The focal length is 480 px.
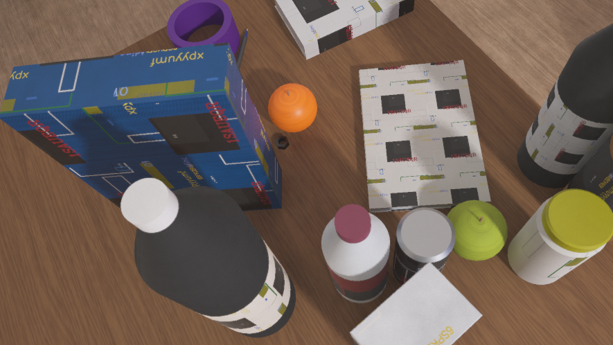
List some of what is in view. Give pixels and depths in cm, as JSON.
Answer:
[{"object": "can", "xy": [422, 242], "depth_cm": 43.3}, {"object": "pen", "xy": [242, 49], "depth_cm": 72.4}, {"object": "bottle", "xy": [208, 257], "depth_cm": 32.5}]

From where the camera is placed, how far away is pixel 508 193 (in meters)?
0.580

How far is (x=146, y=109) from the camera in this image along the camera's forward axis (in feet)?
1.310

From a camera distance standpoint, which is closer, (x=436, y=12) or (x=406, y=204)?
(x=406, y=204)

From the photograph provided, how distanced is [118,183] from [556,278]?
481 millimetres

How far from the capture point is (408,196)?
580 millimetres

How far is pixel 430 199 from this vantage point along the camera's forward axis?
0.575 metres

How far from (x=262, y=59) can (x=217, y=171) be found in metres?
0.271

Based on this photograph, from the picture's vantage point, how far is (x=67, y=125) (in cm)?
41.8

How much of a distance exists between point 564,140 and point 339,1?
0.379 metres

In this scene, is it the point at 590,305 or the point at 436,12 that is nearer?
the point at 590,305

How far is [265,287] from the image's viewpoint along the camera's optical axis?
0.422 metres

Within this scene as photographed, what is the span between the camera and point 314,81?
2.262ft

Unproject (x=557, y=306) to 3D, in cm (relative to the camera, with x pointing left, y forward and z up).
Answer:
(-27.2, 51.9, -14.5)

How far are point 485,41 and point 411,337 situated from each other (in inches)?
63.00

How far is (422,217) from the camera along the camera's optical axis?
443 mm

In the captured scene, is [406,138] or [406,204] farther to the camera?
[406,138]

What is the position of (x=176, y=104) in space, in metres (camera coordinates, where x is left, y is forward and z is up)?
(0.107, 0.394, 0.056)
